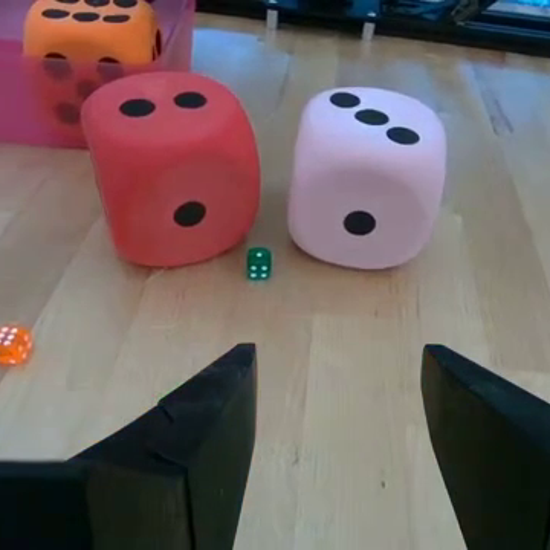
Prompt: Is the left half of the image free of the orange die seen at (12, 342)?
Response: no

Prompt: Which thirds line could the orange die seen at (12, 342) reach without crossing the centre of the frame: right or left?
Response: left

Prompt: If paint floods the photo upward from the bottom, does the red die seen at (165, 119) stay clear of it longer than the orange die seen at (12, 342)?
Response: yes

